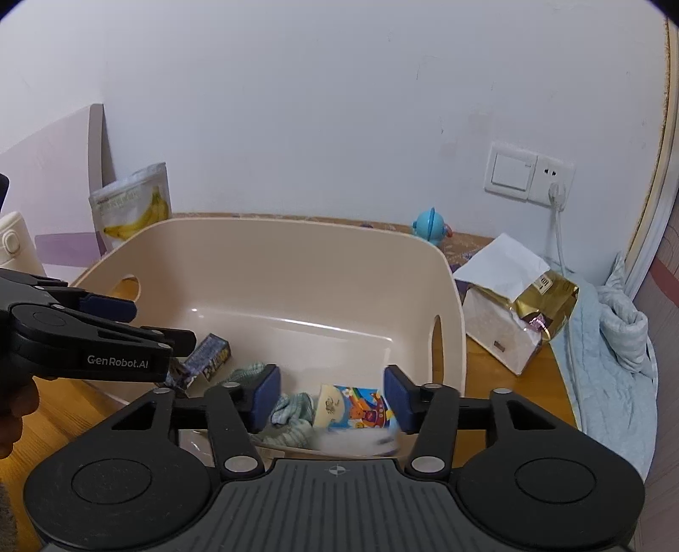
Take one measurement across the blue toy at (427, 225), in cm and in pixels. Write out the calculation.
Physical span ≈ 5.3 cm
Edge pixels: (419, 214), (440, 242)
Span in the image = √((440 - 419)² + (242 - 214)²) = 35 px
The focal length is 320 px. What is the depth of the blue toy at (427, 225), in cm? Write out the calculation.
Distance = focal length · physical span / span in the image = 320 · 5.3 / 35 = 48.5 cm
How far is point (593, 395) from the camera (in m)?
0.32
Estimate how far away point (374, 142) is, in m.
0.48
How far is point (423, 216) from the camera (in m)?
0.45
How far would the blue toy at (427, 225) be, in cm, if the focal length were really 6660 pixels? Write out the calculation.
Distance = focal length · physical span / span in the image = 6660 · 5.3 / 35 = 1008.5 cm
